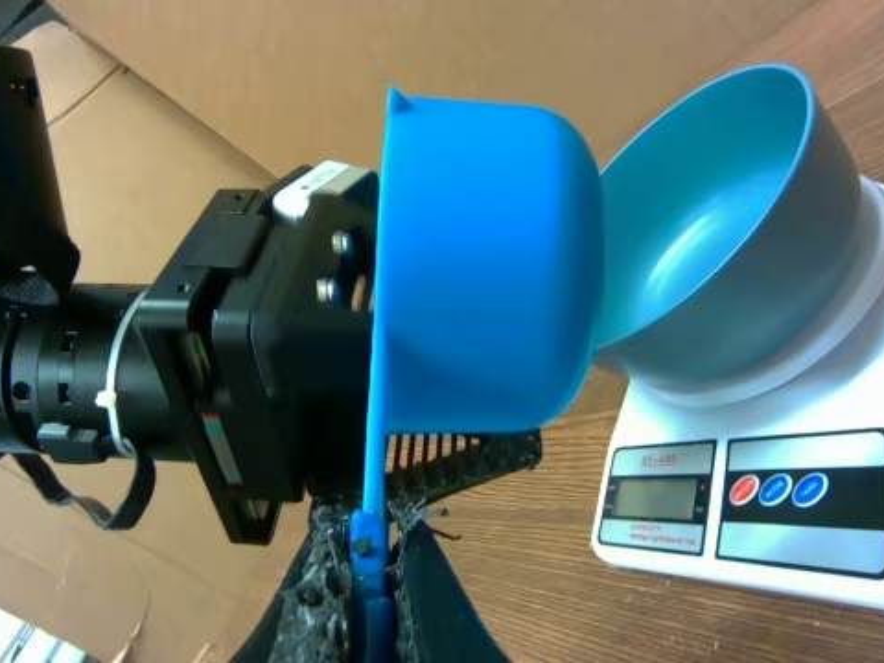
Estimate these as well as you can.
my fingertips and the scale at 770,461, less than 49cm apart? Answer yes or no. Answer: Yes.
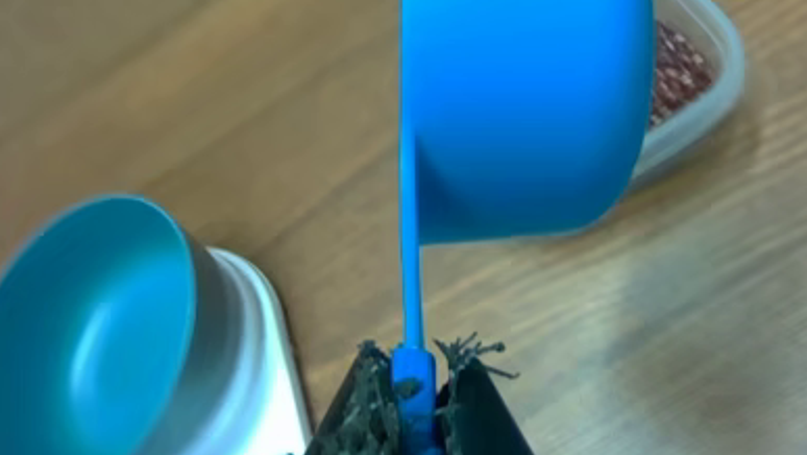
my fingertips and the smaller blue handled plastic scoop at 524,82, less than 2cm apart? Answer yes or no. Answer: No.
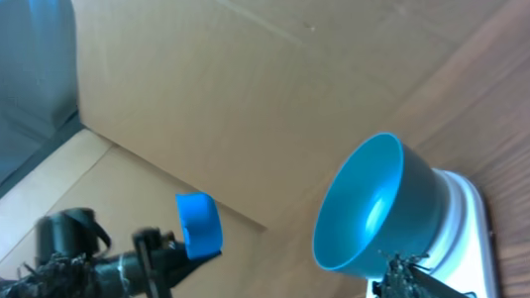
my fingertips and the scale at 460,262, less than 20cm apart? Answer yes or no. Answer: No.
